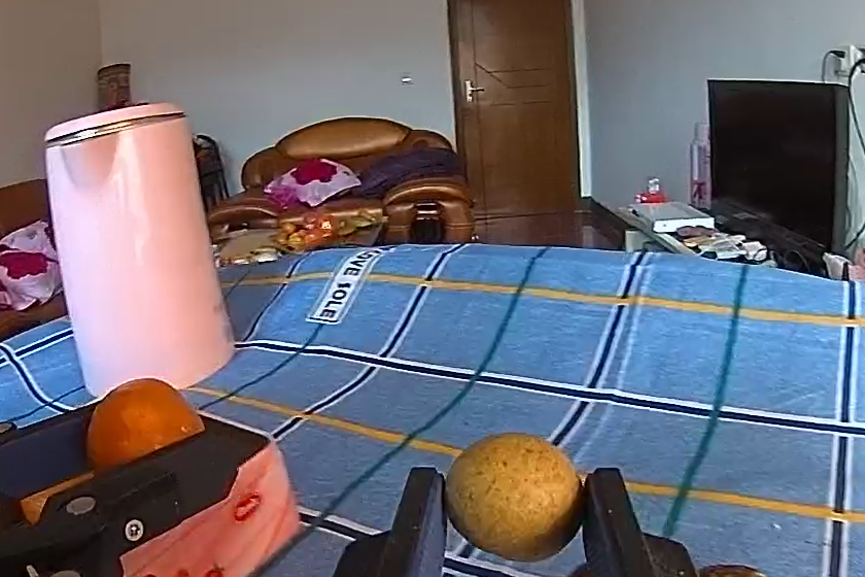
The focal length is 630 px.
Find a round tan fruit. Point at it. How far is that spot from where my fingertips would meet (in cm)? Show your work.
Where the fingertips would meet: pixel (514, 498), depth ≈ 12.9 cm
Round tan fruit: pixel (514, 496), depth ≈ 11.1 cm
Forward = object depth - fingertip depth = 11.1 - 12.9 = -1.8 cm
Right of the fingertips ≈ 0.0 cm
Down from the fingertips ≈ -0.5 cm
Total distance = sqrt(forward^2 + right^2 + down^2) = sqrt((-1.8)^2 + 0.0^2 + (-0.5)^2) = 1.9 cm
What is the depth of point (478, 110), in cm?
430.6
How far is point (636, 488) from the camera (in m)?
0.301
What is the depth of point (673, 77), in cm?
277.6
